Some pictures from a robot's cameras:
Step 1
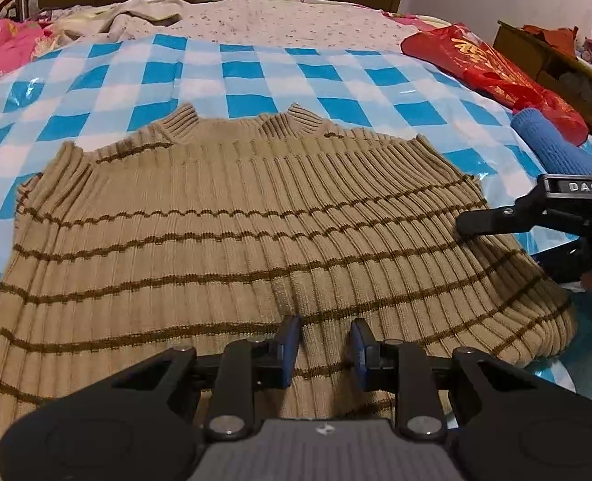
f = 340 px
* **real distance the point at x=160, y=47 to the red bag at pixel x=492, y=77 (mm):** 590
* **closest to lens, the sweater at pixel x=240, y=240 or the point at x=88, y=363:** point at x=88, y=363
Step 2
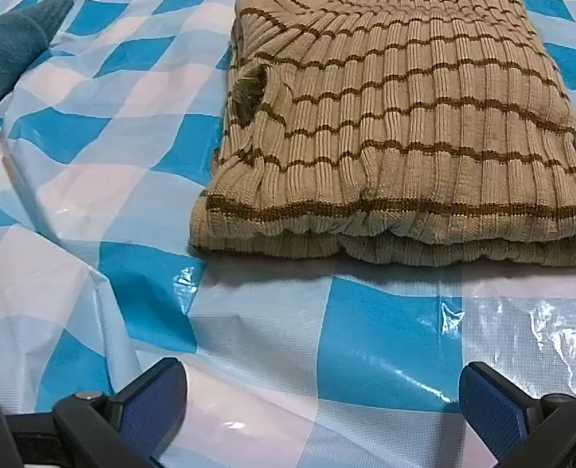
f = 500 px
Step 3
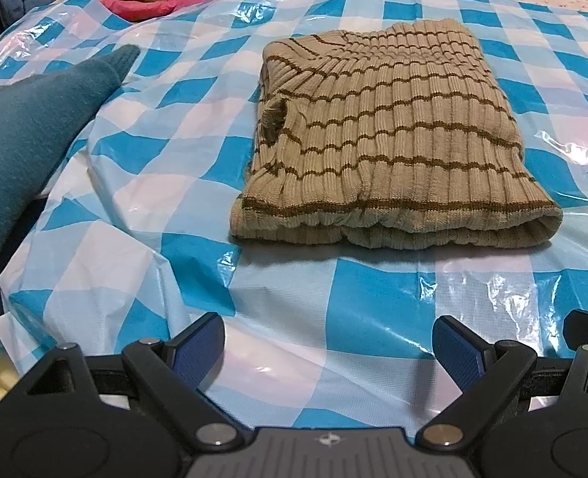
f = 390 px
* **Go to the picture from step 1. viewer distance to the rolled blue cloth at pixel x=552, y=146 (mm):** 362
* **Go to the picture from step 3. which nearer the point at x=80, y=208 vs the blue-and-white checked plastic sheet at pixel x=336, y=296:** blue-and-white checked plastic sheet at pixel x=336, y=296
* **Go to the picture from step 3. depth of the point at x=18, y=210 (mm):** 307
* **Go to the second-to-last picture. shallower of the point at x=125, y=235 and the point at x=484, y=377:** point at x=484, y=377
